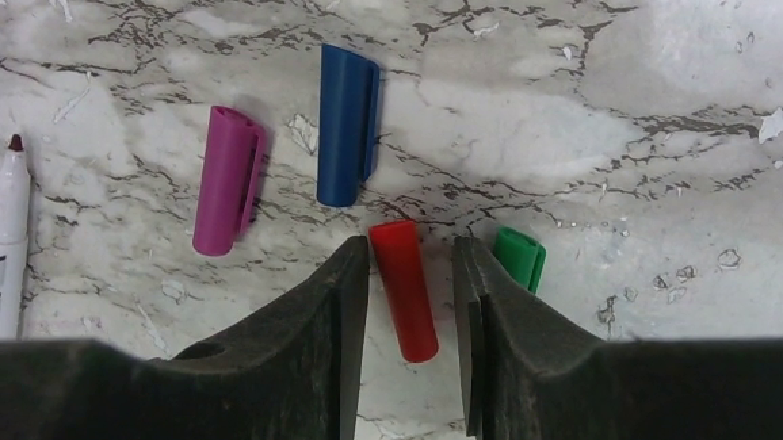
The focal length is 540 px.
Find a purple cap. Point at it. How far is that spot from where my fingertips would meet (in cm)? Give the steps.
Where the fingertips would meet: at (411, 246), depth ≈ 14.9 cm
Purple cap: at (236, 138), depth ≈ 13.9 cm
Ahead = object depth − fingertip depth = 13.9 − 14.9 = -1.0 cm
Right of the fingertips ≈ -4.5 cm
Down from the fingertips ≈ -2.9 cm
Total distance = √(ahead² + right² + down²) = √((-1.0)² + (-4.5)² + (-2.9)²) = 5.4 cm
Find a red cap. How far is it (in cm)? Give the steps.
Position in the image: (396, 240)
Edges: (388, 296), (425, 287)
Size in the image = √((425 − 388)² + (296 − 287)²) = 38 px
True size ≈ 1.0 cm
Distance = focal length × true size / size in the image = 540 × 1.0 / 38 = 14.2 cm
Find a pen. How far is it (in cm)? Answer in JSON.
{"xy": [14, 168], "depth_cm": 15.2}
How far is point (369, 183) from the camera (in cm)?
14.9
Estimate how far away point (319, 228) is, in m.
0.15
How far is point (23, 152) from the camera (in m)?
0.15
